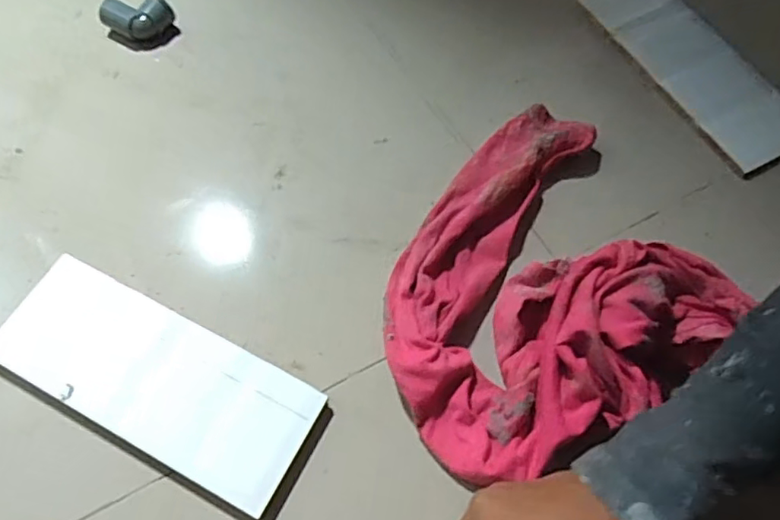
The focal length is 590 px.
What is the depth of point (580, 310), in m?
0.426
